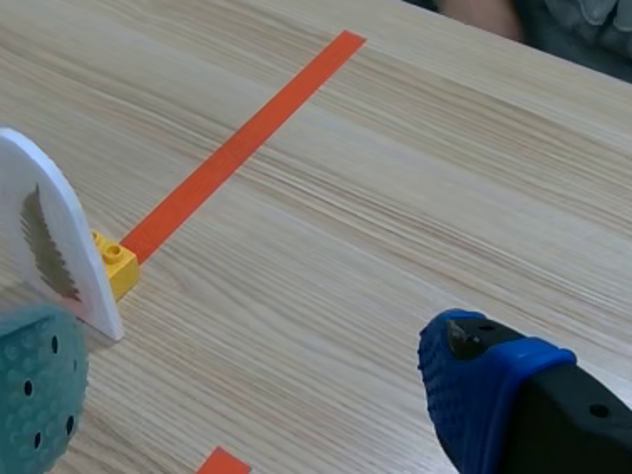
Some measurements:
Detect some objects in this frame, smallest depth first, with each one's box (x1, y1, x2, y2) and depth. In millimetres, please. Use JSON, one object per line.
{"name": "yellow toy block", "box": [92, 231, 139, 300], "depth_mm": 336}
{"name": "orange tape strip", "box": [121, 32, 365, 263], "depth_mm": 373}

